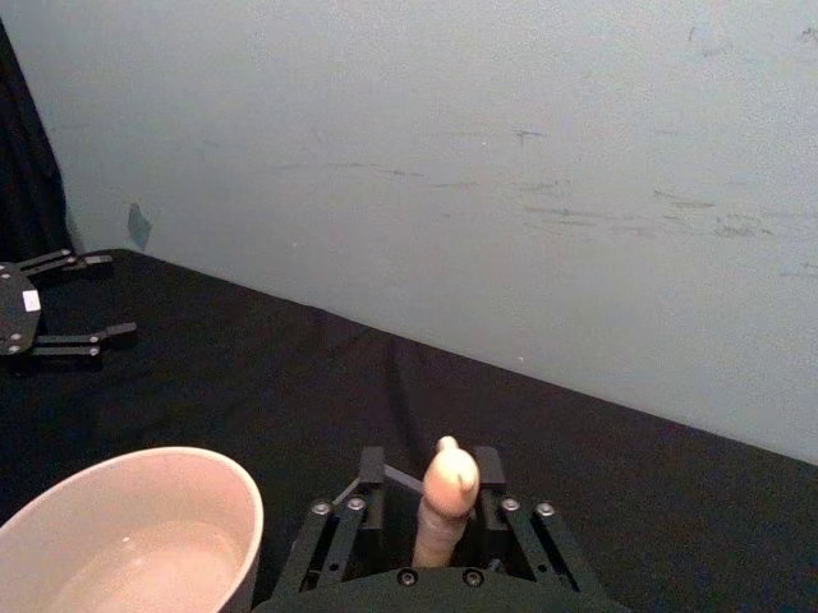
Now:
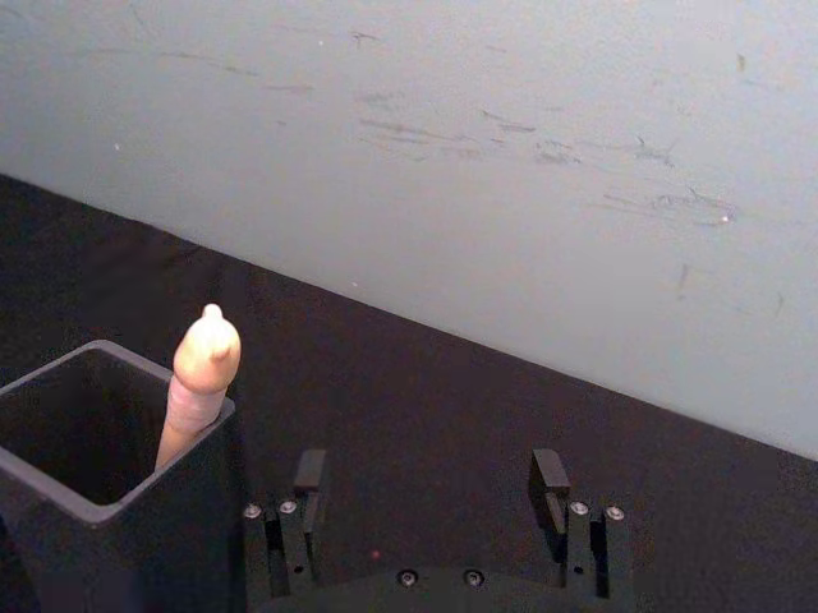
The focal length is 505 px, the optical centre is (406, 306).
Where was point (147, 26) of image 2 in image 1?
[324, 143]
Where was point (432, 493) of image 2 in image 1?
[648, 589]
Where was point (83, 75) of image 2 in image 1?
[268, 188]
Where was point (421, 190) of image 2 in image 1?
[590, 269]
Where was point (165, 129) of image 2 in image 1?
[337, 227]
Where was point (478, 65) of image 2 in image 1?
[648, 149]
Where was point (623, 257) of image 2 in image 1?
out of view
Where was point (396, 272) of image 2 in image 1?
[565, 347]
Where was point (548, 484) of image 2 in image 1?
on the gripper
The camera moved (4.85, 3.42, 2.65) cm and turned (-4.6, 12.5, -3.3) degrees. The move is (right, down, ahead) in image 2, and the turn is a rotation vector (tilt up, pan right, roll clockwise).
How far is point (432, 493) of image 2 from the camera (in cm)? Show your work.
In image 1: (648, 589)
Lens distortion: small
Corrected for the turn = (648, 589) rotated by (4.6, -12.5, 3.3) degrees = (504, 529)
Shift in x = 504 - 432 = 72 px
Pixels from centre = 504 - 406 = 98 px
Depth = (focal length · move right - pixels from centre · move ahead) / shift = (505 · 4.85 - 98 · 2.65) / 72 = (2449.25 - 259.7) / 72 = 2189.55 / 72 = 30.4 cm
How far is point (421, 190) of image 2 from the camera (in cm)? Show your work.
In image 1: (590, 269)
Lens distortion: small
Corrected for the turn = (590, 269) rotated by (4.6, -12.5, 3.3) degrees = (476, 238)
Shift in x = 476 - 421 = 55 px
Pixels from centre = 476 - 406 = 70 px
Depth = (focal length · move right - pixels from centre · move ahead) / shift = (505 · 4.85 - 70 · 2.65) / 55 = (2449.25 - 185.5) / 55 = 2263.75 / 55 = 41.2 cm
